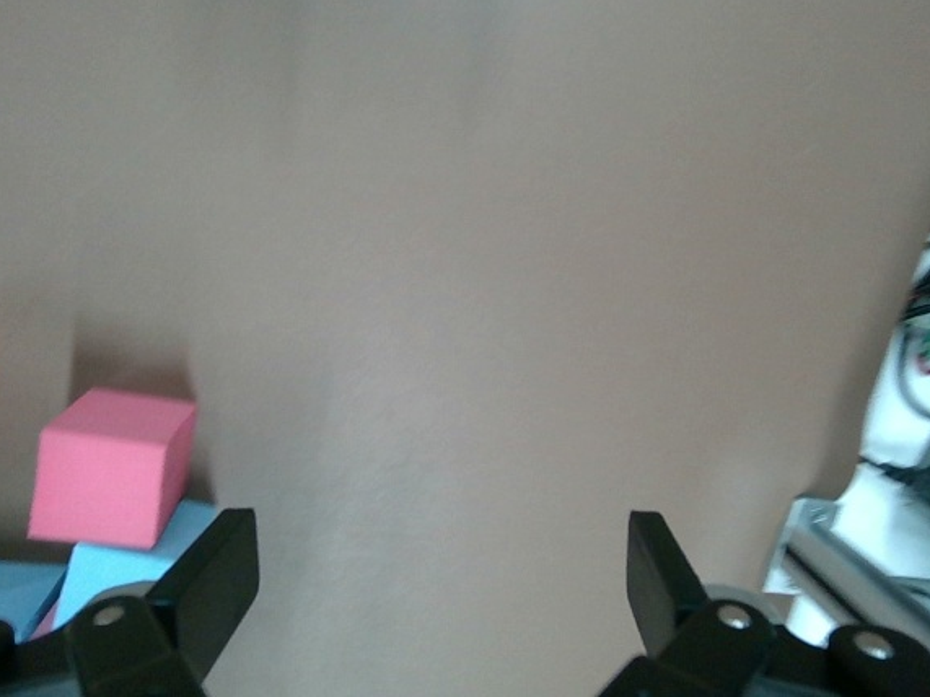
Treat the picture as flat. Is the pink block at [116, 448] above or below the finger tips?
In the picture, the pink block at [116, 448] is above the finger tips.
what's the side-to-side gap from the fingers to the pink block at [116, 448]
Around 17.1 cm left.
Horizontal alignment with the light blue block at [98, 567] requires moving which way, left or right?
The light blue block at [98, 567]? left.
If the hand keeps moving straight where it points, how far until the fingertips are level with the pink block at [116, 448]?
14.5 cm in the pointing direction.
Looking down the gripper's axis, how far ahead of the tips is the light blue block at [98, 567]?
14.6 cm in the pointing direction.
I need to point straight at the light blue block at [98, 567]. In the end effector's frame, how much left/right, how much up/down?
Move 18.5 cm left and 8.0 cm down.
